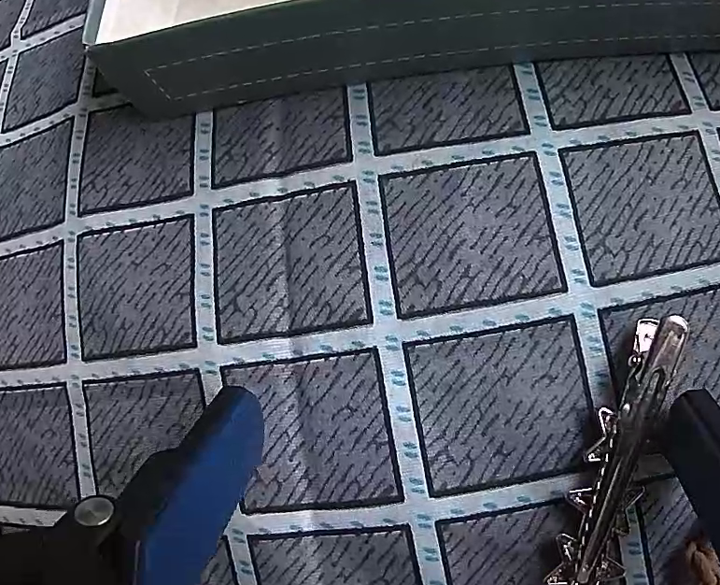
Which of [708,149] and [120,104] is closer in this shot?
[708,149]

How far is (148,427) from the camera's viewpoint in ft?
0.440

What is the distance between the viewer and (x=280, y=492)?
0.406 ft

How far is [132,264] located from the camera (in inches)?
5.62

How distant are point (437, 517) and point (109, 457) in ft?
0.270

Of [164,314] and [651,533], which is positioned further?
[164,314]

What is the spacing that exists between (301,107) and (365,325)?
5.9 cm

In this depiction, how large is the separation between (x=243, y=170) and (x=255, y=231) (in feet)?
0.055

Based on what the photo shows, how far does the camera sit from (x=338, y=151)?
138 millimetres

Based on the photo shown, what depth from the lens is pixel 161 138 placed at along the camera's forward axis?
5.92 inches

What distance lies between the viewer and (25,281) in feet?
0.494

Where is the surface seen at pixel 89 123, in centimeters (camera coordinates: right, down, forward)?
(-8.4, -4.8, 15.7)

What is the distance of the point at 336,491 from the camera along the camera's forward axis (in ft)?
0.399

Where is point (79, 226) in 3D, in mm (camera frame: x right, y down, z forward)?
(-80, -16, 149)

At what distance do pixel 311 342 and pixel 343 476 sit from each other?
30 millimetres

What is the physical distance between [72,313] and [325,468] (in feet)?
0.264

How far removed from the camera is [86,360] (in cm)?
14.1

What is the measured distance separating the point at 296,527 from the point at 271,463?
0.015 meters

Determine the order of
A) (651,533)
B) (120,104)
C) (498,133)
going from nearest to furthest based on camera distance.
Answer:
(651,533)
(498,133)
(120,104)

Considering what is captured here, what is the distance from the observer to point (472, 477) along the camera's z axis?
4.60 inches

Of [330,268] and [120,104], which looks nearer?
[330,268]

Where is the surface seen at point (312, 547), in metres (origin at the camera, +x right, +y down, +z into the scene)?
(-0.012, 0.057, 0.120)

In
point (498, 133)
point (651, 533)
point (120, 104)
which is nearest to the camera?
point (651, 533)
